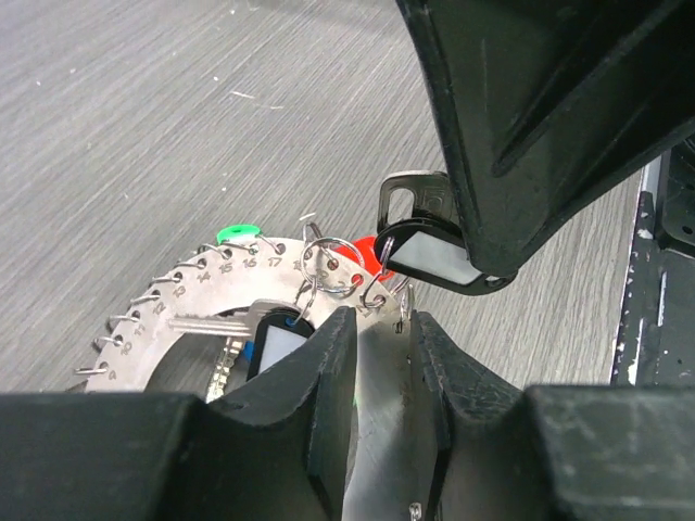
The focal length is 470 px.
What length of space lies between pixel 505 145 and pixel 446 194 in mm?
24

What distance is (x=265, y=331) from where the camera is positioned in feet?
0.550

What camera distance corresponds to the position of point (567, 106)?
0.292 ft

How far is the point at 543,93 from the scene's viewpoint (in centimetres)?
9.1

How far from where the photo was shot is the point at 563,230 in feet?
0.869

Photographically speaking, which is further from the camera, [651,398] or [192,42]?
[192,42]

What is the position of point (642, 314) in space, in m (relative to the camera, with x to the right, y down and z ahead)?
(0.156, 0.029, 0.234)

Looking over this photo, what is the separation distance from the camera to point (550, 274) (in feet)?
0.809

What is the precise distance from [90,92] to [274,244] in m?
0.215

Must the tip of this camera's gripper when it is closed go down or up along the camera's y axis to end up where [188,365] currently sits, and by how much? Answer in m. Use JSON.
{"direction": "down", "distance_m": 0.027}

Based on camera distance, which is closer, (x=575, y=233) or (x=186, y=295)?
(x=186, y=295)

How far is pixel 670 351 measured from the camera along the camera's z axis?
0.222 m

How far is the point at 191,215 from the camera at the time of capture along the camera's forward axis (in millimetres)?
260

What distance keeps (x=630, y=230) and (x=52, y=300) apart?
31.0 centimetres

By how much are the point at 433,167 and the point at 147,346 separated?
0.627ft

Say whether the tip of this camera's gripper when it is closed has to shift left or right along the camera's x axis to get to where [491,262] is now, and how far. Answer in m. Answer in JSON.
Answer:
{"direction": "right", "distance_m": 0.027}

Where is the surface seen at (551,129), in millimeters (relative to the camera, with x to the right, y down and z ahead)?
(43, -28, 95)

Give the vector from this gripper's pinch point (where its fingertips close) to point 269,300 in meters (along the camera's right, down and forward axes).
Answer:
(-0.039, -0.005, 0.022)

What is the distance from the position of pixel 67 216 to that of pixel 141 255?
4.8 cm

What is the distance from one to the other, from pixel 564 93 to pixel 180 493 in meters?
0.091

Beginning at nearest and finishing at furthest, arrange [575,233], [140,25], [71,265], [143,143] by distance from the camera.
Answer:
[71,265], [575,233], [143,143], [140,25]

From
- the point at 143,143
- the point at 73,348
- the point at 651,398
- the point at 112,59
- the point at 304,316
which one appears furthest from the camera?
the point at 112,59

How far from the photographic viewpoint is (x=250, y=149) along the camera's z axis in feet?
0.954

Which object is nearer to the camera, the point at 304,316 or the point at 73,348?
the point at 304,316

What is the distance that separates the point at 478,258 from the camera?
0.124 meters

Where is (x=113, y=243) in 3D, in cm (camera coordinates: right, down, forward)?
(-11.7, -0.8, 24.7)

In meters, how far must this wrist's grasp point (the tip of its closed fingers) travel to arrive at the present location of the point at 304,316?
0.031
